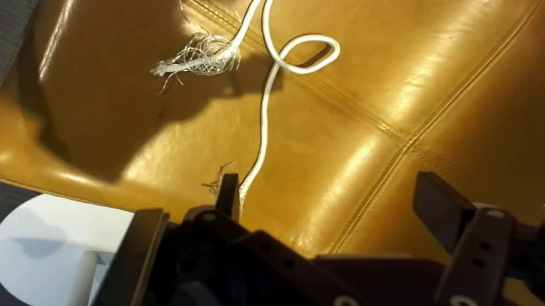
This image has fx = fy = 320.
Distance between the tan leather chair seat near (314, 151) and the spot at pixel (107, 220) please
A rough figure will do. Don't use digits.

One hundred one centimetres

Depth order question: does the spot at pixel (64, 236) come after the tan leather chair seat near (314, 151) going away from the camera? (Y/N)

Y

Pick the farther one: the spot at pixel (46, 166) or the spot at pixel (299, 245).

The spot at pixel (299, 245)

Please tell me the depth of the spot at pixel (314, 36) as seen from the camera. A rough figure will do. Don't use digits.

Thirty-two centimetres

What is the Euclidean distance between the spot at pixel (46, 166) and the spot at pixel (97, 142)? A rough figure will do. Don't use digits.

Five centimetres

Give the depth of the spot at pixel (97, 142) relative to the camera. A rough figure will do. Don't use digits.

Thirty centimetres

